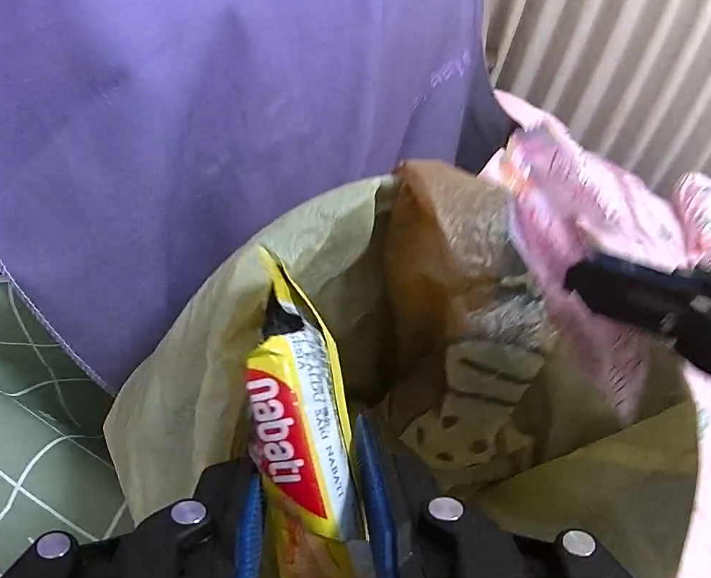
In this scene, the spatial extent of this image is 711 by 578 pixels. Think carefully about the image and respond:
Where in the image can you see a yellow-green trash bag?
(186, 382)

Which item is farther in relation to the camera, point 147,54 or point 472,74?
point 472,74

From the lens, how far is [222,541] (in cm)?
6.6

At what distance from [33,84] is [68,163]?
0.125ft

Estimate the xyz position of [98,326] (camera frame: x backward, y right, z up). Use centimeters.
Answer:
(-17.7, -11.6, -1.6)

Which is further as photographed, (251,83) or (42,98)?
(251,83)

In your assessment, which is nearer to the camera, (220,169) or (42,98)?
(42,98)

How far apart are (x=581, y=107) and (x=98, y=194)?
1.904 meters

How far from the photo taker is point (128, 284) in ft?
0.580

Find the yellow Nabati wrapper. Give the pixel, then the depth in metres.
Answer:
(309,483), 0.092 metres

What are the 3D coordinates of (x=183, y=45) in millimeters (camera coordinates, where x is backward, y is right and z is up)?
(-148, -65, 98)

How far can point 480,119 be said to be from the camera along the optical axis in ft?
2.789

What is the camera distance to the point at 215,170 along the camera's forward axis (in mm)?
180

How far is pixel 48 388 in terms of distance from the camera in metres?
0.185

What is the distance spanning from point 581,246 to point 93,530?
0.236 metres

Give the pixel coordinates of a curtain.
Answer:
(676, 7)

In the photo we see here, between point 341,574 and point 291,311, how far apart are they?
0.213ft

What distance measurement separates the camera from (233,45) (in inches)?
6.37

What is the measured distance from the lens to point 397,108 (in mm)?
366

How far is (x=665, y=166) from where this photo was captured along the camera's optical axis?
1.535 meters
